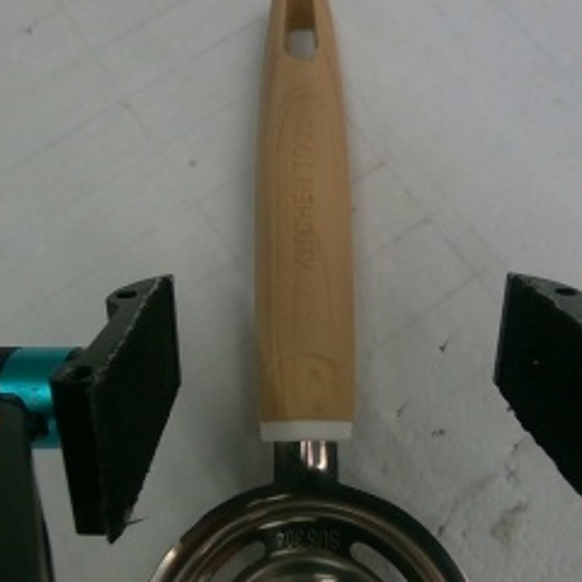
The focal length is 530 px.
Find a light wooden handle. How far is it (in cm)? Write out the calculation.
Pixel: (304, 204)
Edges: (258, 220), (350, 220)
Size in the image = 350 - 258 = 92 px
Real size ≈ 2.1 cm
Depth = focal length × real size / size in the image = 530 × 2.1 / 92 = 12.1 cm
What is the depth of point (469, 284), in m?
0.134
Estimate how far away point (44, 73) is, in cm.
15.4
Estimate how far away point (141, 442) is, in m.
0.077
